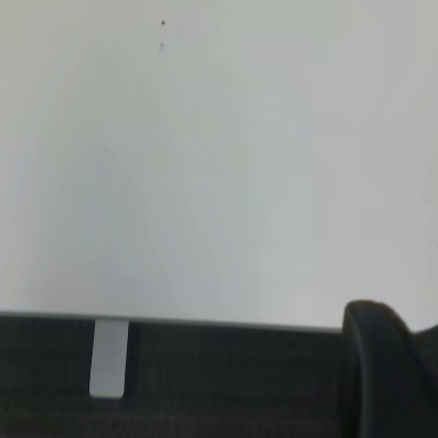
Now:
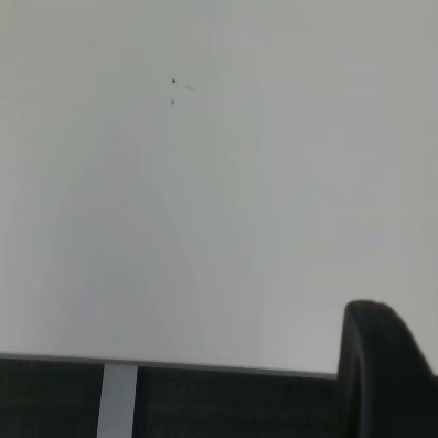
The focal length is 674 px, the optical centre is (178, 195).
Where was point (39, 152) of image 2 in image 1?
[23, 102]
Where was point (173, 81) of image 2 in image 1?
[163, 23]
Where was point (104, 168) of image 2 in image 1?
[92, 119]
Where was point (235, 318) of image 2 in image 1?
[228, 273]
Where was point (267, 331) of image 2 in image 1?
[260, 286]
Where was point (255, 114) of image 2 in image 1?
[248, 61]
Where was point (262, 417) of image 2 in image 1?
[252, 357]
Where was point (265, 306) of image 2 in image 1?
[258, 260]
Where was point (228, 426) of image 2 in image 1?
[220, 365]
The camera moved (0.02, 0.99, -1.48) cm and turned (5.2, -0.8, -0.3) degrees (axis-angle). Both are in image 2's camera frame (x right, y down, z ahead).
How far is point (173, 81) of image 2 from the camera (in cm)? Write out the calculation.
Match in image 1: (163, 23)
Lens distortion: small
Corrected for the turn = (163, 23) rotated by (-5.2, 0.8, 0.3) degrees = (173, 87)
Disparity in y = 87 − 81 = 6 px, too small to triangulate
Estimated depth ≈ 56.5 cm
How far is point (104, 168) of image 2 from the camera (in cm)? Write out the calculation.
Match in image 1: (92, 119)
Lens distortion: small
Corrected for the turn = (92, 119) rotated by (-5.2, 0.8, 0.3) degrees = (102, 180)
Disparity in y = 180 − 168 = 12 px
Pixels from centre = 180 − 195 = -15 px
Depth = (focal length × move down − pixels from centre × move ahead) / disparity = (674 × 0.99 − (-15) × (-1.48)) / 12 = (667.26 − 22.2) / 12 = 645.06 / 12 = 53.8 cm
